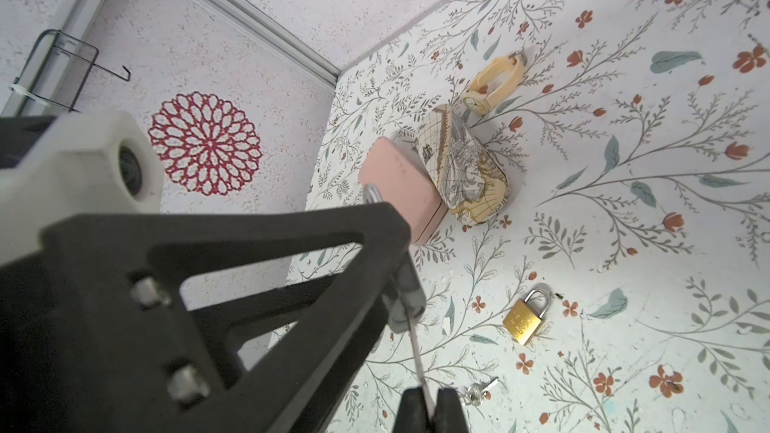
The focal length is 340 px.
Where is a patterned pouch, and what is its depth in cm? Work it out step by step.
Position in the image: (462, 168)
Edge pixels: (435, 183), (483, 146)
Size in the image = sqrt((483 - 435)^2 + (183 - 146)^2) = 61 px
True size: about 5.8 cm
Distance from the camera = focal length * true size / size in the image = 340 * 5.8 / 61 = 32.3 cm
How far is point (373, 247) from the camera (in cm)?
9.7
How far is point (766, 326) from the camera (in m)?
0.18
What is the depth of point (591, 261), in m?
0.25
